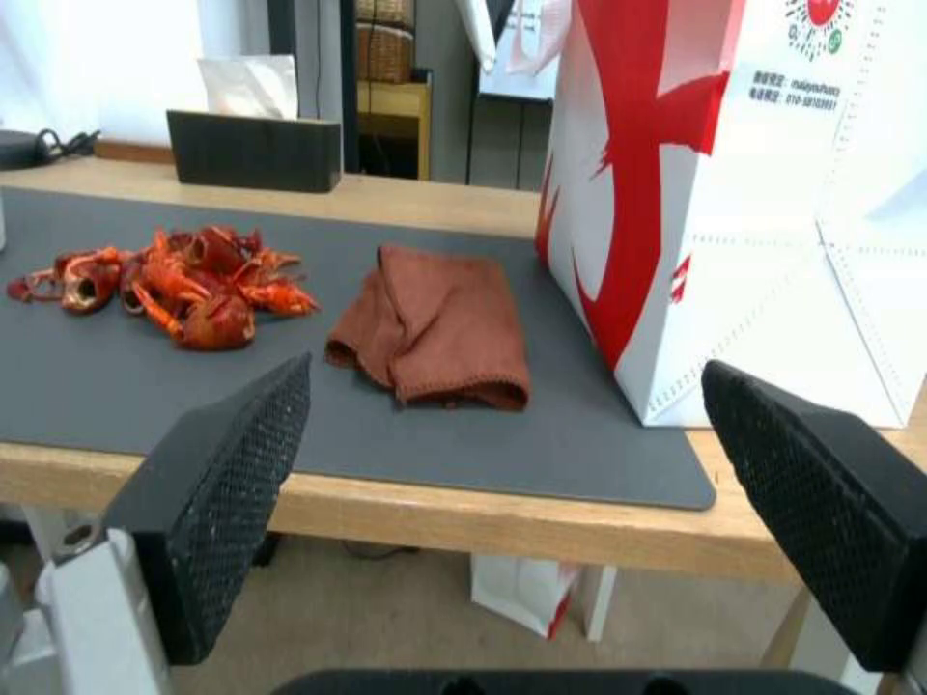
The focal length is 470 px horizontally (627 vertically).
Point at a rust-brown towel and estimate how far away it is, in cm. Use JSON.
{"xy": [435, 329], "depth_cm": 33.5}
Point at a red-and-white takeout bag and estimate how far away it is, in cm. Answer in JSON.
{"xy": [735, 194], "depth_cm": 25.1}
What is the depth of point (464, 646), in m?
1.015
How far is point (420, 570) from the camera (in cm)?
115.3
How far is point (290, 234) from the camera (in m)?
0.542
